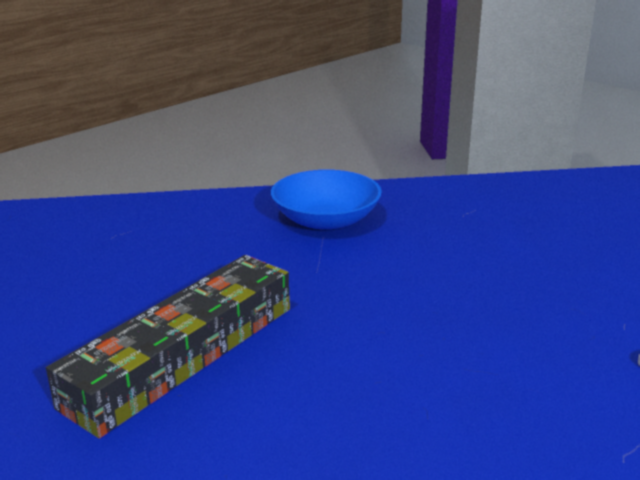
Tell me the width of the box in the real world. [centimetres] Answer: 5.7
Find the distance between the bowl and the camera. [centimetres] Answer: 78.6
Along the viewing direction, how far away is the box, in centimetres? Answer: 51.2
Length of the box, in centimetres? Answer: 19.1
